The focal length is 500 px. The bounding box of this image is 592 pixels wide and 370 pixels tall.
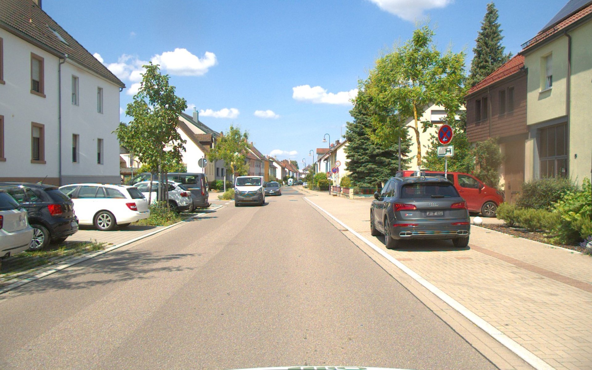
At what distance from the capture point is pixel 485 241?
40.7 feet

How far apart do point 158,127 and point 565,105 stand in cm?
1520

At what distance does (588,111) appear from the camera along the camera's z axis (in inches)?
674

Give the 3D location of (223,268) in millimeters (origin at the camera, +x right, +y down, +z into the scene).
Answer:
(-1365, 1456, 8785)

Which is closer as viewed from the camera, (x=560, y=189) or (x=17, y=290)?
(x=17, y=290)

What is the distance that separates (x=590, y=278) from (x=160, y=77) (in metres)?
15.9

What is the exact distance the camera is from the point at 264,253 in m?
10.8

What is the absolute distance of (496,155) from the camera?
24630 mm

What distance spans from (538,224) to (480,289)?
8805 millimetres

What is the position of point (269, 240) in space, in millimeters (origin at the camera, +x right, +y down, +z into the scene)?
(-834, 1480, 13121)

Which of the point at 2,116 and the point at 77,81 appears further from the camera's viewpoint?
the point at 77,81

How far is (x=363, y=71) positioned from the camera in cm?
1787

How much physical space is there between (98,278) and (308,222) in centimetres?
1208

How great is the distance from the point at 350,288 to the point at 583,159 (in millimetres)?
13802

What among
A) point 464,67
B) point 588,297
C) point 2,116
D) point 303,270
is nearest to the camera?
point 588,297

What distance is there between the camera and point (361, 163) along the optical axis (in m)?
45.7

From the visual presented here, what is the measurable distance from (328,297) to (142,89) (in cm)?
1449

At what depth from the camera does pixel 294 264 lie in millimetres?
9522

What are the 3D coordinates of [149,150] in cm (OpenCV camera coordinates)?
(-570, -112, 1878)

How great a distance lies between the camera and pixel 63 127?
26.0 m

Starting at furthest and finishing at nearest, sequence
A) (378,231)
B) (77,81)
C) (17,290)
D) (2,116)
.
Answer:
(77,81)
(2,116)
(378,231)
(17,290)

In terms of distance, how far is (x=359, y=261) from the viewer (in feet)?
31.9

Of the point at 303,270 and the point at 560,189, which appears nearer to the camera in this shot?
the point at 303,270
